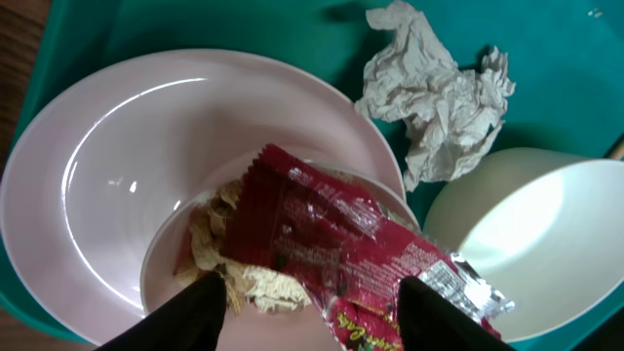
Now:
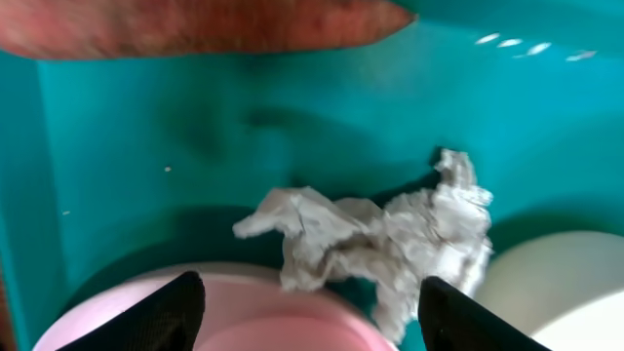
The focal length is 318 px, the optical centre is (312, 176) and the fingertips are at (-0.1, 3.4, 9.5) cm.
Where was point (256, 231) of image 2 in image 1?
[384, 22]
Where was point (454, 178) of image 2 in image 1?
[496, 68]
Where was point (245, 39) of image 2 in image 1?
out of view
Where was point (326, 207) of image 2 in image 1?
[432, 33]
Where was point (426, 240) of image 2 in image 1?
[472, 101]
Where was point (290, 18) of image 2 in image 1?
out of view
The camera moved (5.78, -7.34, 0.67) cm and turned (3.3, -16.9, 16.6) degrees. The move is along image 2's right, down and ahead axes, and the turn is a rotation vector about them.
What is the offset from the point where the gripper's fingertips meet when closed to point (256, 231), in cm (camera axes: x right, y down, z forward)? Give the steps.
Match in image 1: (384, 22)
Lens distortion: small
With the camera's turn undone = (384, 22) rotated by (-3.3, 16.9, -16.6) degrees = (437, 2)
Disparity in y = 2 − 231 = -229 px
Pixels from centre = 2 − 176 = -174 px
Depth = (focal length × move down − pixels from centre × move ahead) ÷ disparity = (318 × (-7.34) − (-174) × 0.67) ÷ (-229) = (-2334.12 − (-116.58)) ÷ (-229) = -2217.54 ÷ (-229) = 9.7 cm
Right of the camera = (x − centre x) × depth ÷ focal length = (256 − 312) × 9.7 ÷ 318 = -1.7 cm
Down from the camera = (y − centre y) × depth ÷ focal length = (231 − 176) × 9.7 ÷ 318 = 1.7 cm
Offset = (right, down, depth) − fingertips = (-1.7, 1.7, 9.7) − (-0.1, 3.4, 9.5) = (-1.6, -1.7, 0.2) cm
Between the fingers? maybe
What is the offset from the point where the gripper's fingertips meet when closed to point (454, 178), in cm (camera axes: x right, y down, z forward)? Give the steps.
Match in image 1: (496, 68)
Lens distortion: small
With the camera's turn undone = (496, 68) rotated by (-3.3, 16.9, -16.6) degrees = (593, -8)
Disparity in y = -8 − 178 = -186 px
Pixels from centre = -8 − 176 = -184 px
Depth = (focal length × move down − pixels from centre × move ahead) ÷ disparity = (318 × (-7.34) − (-184) × 0.67) ÷ (-186) = (-2334.12 − (-123.28)) ÷ (-186) = -2210.84 ÷ (-186) = 11.9 cm
Right of the camera = (x − centre x) × depth ÷ focal length = (454 − 312) × 11.9 ÷ 318 = 5.3 cm
Down from the camera = (y − centre y) × depth ÷ focal length = (178 − 176) × 11.9 ÷ 318 = 0.1 cm
Offset = (right, down, depth) − fingertips = (5.3, 0.1, 11.9) − (-0.1, 3.4, 9.5) = (5.4, -3.3, 2.4) cm
Between the fingers? no
